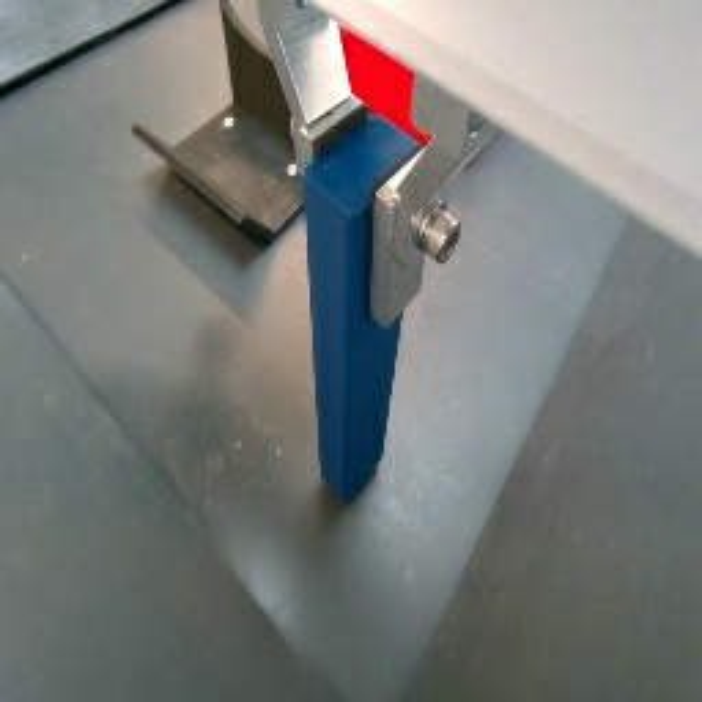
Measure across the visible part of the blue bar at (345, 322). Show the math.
Physical span ≈ 14.6 cm
Edge pixels: (331, 488), (363, 127)
Span in the image = √((363 - 331)² + (488 - 127)²) = 362 px
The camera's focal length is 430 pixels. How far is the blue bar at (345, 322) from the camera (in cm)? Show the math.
Distance = focal length × physical span / span in the image = 430 × 14.6 / 362 = 17.3 cm
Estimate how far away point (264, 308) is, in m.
0.298
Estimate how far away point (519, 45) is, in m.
0.070
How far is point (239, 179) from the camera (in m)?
0.347
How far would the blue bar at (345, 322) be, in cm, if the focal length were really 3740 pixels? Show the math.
Distance = focal length × physical span / span in the image = 3740 × 14.6 / 362 = 150.8 cm
